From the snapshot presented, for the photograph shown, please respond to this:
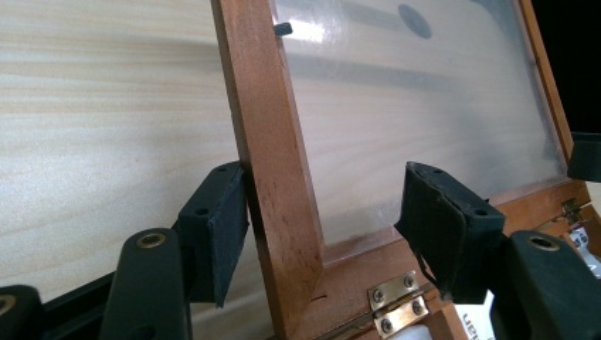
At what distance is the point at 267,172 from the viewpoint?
85 millimetres

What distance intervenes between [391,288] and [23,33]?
185mm

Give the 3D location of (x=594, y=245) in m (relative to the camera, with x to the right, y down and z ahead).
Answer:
(0.200, 0.052, 0.206)

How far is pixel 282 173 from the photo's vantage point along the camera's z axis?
3.47 inches

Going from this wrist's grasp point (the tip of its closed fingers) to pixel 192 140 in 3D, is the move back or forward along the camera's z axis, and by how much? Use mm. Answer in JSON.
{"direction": "forward", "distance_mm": 37}

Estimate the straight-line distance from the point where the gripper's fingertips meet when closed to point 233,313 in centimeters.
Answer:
6.6

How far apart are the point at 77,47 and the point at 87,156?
0.187 ft

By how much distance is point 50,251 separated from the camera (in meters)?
0.106

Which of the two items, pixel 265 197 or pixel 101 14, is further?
pixel 101 14

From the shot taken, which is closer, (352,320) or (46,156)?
(352,320)

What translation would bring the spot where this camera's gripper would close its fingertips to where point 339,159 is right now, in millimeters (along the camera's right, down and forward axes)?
(14, -13, 79)

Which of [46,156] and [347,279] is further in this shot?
[46,156]

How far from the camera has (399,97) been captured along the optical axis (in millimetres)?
255

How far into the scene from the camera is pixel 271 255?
79mm

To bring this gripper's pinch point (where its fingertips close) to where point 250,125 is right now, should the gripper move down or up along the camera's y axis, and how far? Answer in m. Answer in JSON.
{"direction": "up", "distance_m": 0.019}

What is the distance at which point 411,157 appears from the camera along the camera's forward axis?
0.226 meters

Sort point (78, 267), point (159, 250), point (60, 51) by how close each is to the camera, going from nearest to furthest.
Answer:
point (159, 250) < point (78, 267) < point (60, 51)

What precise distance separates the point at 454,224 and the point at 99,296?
0.257 ft

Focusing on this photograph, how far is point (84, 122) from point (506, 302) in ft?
0.512

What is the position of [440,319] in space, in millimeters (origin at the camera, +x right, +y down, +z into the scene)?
(52, 55, 112)

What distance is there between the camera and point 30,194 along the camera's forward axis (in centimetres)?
11.0

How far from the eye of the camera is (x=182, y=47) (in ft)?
0.559

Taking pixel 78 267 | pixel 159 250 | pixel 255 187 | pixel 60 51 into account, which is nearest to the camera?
pixel 159 250

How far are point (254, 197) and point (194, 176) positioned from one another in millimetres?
70

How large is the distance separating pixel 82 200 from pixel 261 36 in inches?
3.61

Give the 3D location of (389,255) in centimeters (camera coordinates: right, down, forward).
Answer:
(3.0, 2.8, 10.1)

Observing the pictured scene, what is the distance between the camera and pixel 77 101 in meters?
0.131
